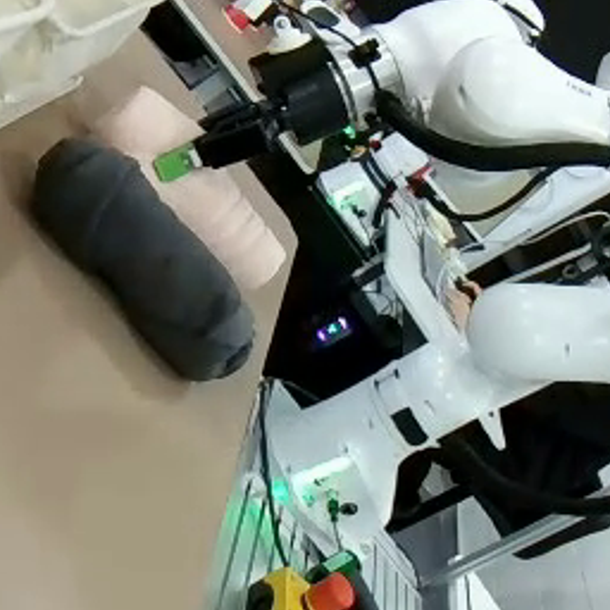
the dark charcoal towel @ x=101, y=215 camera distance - 58.5 centimetres
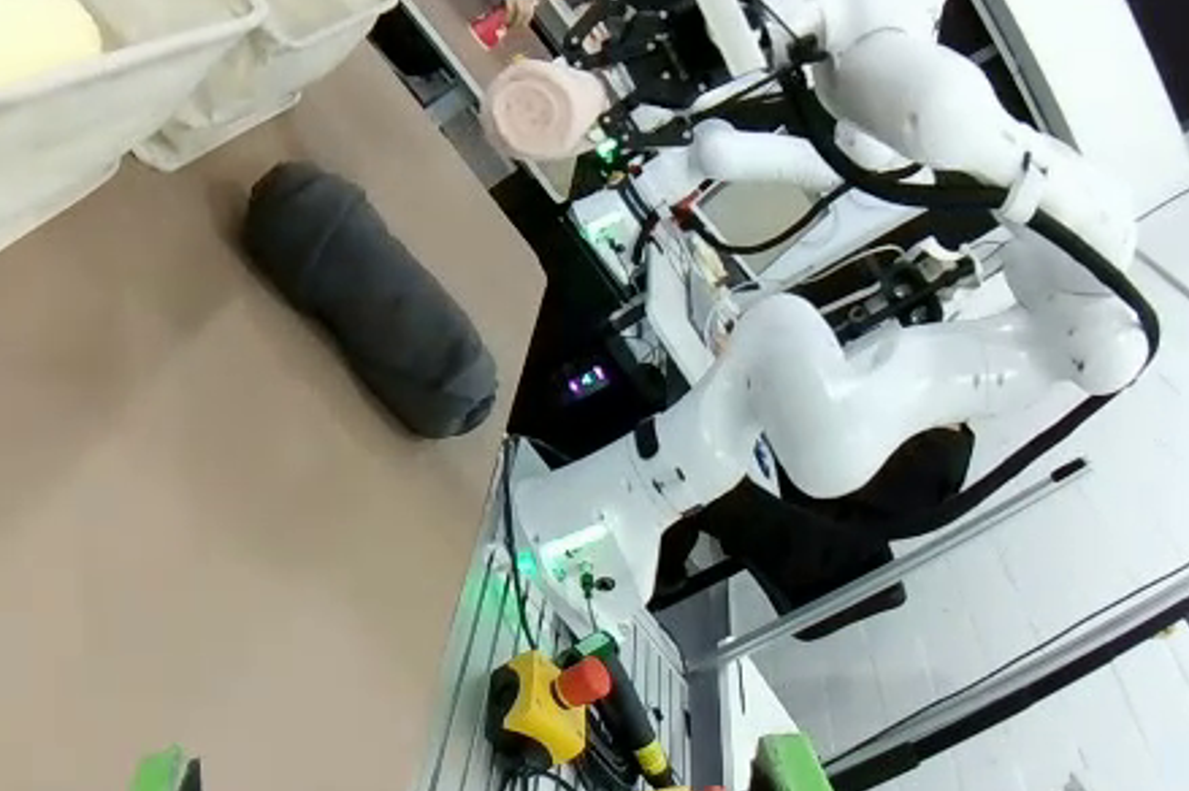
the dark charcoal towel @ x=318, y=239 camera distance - 58.2 centimetres
